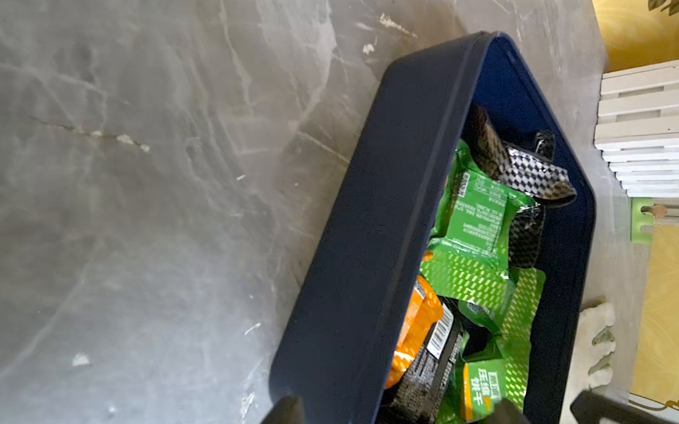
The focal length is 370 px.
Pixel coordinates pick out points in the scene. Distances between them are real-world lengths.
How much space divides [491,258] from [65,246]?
0.635ft

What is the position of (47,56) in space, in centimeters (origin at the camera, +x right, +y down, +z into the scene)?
(-8.1, -4.1, 11.6)

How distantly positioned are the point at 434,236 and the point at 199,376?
0.422ft

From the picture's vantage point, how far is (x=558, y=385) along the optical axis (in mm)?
229

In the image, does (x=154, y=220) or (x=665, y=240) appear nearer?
(x=154, y=220)

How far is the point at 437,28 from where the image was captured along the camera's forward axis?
219mm

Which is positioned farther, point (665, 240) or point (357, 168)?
point (665, 240)

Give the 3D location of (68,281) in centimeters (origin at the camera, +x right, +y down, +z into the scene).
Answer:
(-7.9, 1.9, 12.1)

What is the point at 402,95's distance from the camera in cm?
17.2

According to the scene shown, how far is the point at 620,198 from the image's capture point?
1.621 feet

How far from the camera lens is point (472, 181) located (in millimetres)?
203

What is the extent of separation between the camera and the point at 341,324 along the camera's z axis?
5.55 inches

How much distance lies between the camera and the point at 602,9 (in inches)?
16.49

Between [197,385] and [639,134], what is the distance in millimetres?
480

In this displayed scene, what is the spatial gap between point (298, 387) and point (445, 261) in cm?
10.8

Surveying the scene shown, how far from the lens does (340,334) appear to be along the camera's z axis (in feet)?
0.456

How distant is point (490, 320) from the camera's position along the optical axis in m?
0.238

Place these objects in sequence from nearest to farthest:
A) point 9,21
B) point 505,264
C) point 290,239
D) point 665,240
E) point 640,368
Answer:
point 9,21, point 290,239, point 505,264, point 640,368, point 665,240

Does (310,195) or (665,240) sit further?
(665,240)

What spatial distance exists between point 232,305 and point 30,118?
3.23 inches

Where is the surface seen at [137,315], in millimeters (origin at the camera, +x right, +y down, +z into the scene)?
(-66, 32, 132)

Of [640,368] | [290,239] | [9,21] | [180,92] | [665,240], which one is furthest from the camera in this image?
[665,240]
